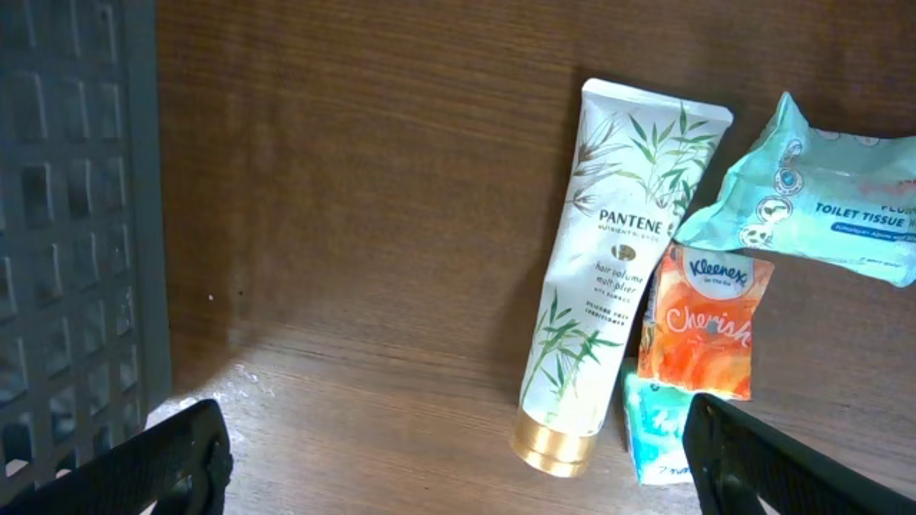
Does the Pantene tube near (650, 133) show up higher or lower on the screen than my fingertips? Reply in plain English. The Pantene tube near (650, 133) is higher in the photo.
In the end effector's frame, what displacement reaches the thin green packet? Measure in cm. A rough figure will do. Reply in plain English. 16 centimetres right, 0 centimetres up and 13 centimetres forward to get there.
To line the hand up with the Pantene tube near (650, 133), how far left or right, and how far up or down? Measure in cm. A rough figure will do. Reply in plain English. Slide 10 centimetres right and 3 centimetres up.
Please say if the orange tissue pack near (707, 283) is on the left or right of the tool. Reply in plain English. Easy: right.
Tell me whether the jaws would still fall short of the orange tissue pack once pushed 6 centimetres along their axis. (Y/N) Y
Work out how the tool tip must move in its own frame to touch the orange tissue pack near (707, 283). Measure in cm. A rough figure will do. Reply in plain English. Measured from the fingertips in the gripper's own frame, the orange tissue pack near (707, 283) lies 13 centimetres right, 4 centimetres down and 14 centimetres forward.
